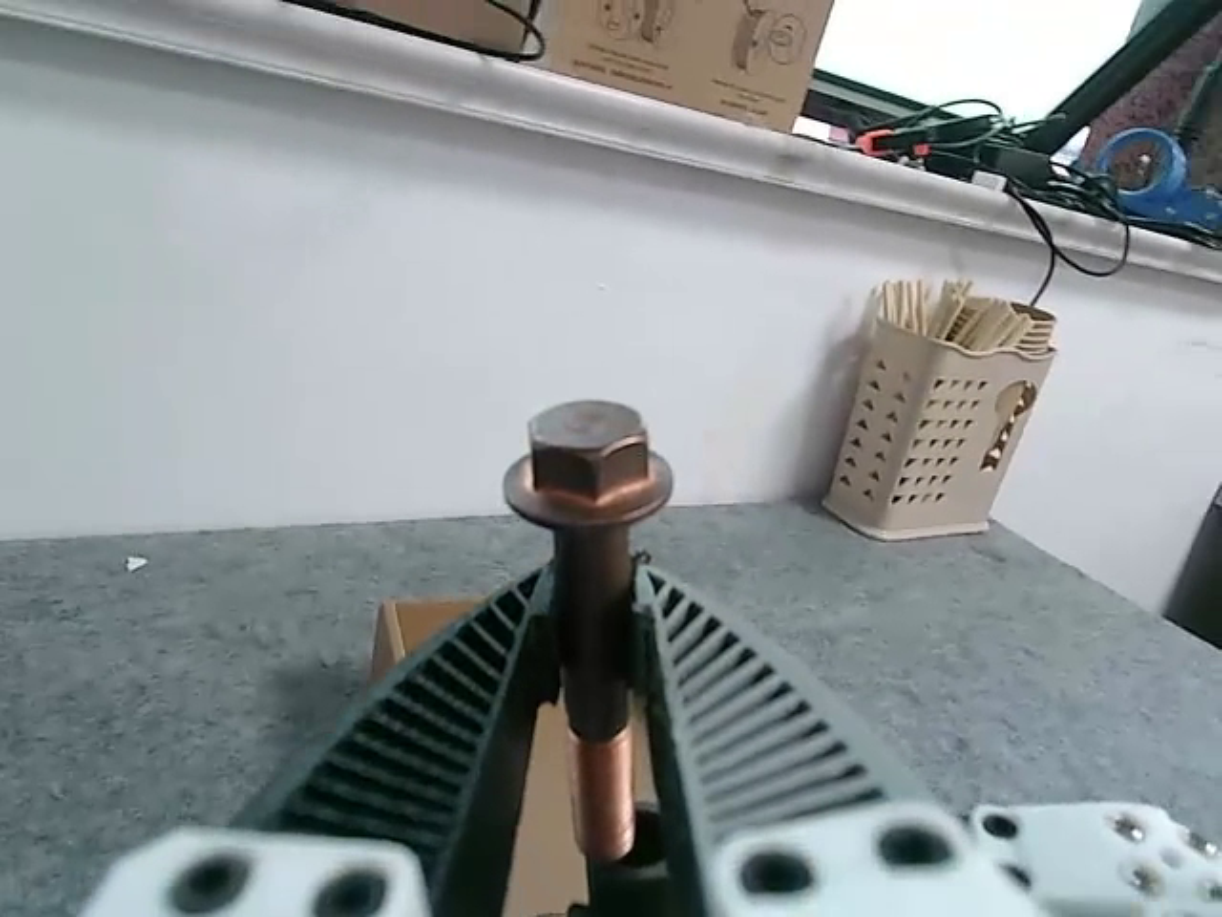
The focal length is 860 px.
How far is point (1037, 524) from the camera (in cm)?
97.4
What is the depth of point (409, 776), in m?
0.084
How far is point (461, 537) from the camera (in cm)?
54.3
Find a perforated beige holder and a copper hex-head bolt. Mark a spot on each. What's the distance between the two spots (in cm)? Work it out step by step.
Perforated beige holder: at (940, 409), depth ≈ 73.4 cm
Copper hex-head bolt: at (592, 478), depth ≈ 10.8 cm
Offset across the image ≈ 28.6 cm
Depth offset = 73.4 − 10.8 = 62.6 cm
Total distance = √(offset across the image² + depth offset²) = √(28.6² + 62.6²) = 68.8 cm
